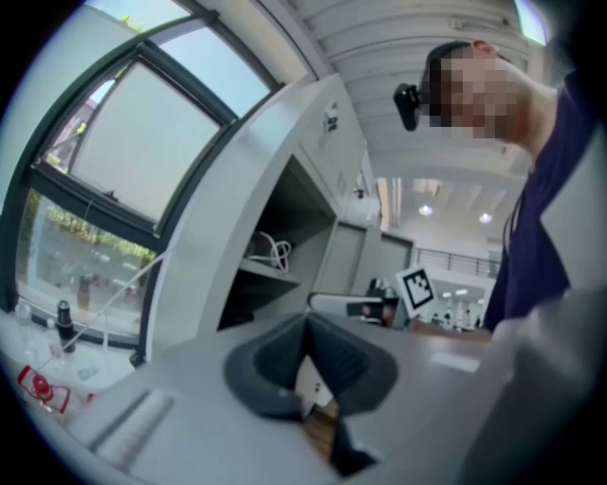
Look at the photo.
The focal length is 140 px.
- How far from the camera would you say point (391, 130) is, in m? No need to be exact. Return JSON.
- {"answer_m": 1.19}
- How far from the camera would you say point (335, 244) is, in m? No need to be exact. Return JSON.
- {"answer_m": 0.41}
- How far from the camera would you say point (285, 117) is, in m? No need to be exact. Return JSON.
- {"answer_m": 0.28}
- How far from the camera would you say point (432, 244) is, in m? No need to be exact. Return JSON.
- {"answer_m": 4.49}
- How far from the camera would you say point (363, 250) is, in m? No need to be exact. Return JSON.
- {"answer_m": 0.38}
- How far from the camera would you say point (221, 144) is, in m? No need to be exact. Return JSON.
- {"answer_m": 0.65}
